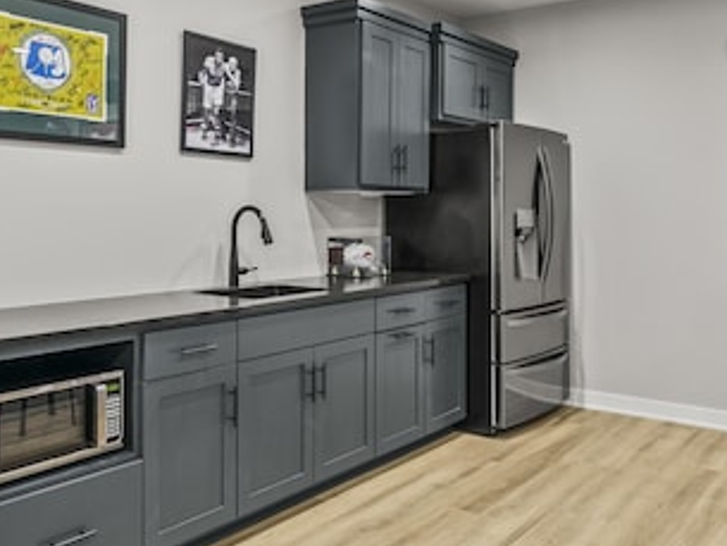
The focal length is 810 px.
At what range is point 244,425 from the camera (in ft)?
9.99

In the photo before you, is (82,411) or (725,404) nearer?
(82,411)

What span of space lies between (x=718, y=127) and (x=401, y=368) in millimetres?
2355

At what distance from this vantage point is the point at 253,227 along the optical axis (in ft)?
13.3

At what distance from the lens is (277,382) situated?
3.21m

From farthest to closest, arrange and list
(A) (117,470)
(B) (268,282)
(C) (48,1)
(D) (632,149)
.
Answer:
1. (D) (632,149)
2. (B) (268,282)
3. (C) (48,1)
4. (A) (117,470)

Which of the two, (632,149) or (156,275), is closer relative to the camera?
(156,275)

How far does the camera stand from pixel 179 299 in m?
3.31

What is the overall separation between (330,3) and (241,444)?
2.33 metres

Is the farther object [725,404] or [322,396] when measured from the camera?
[725,404]

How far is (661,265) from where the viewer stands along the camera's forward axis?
485cm

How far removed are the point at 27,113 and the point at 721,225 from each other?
3.69 meters

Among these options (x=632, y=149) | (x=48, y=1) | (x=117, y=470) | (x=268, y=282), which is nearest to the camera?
(x=117, y=470)

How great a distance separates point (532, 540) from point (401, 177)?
2.11 m

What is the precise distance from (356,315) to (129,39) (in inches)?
59.5

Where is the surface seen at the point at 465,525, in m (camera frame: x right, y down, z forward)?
(0.41, 1.00, 3.18)

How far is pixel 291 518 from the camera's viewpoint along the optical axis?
128 inches

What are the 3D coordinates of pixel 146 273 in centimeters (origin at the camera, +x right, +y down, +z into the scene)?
(-93, 0, 348)

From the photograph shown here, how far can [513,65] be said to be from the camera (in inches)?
211

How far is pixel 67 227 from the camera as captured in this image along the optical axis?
316cm

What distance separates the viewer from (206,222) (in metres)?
3.75

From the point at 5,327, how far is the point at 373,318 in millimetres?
1709

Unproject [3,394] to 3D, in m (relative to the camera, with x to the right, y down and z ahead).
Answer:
(-1.04, 0.35, 2.33)
